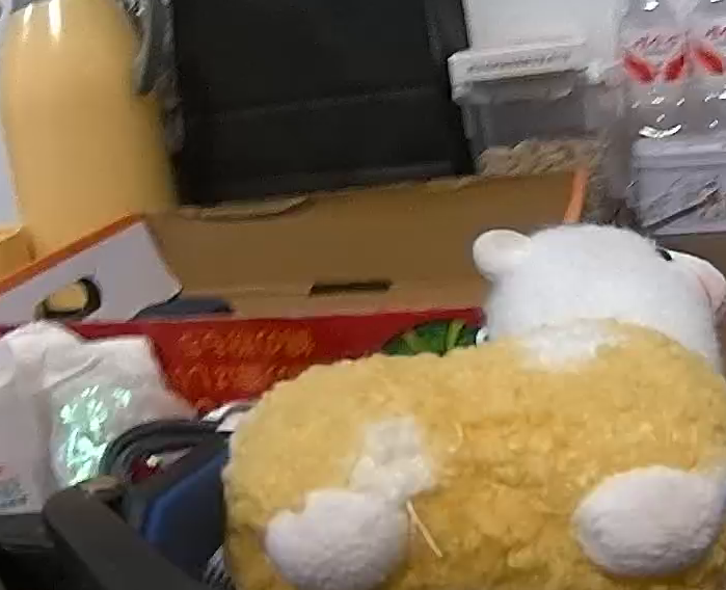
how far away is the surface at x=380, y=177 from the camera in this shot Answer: 25.0in
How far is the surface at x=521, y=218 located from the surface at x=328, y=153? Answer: 8.9in
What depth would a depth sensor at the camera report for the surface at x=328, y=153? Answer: 25.5in
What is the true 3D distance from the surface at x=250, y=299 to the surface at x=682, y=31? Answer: 15.9in
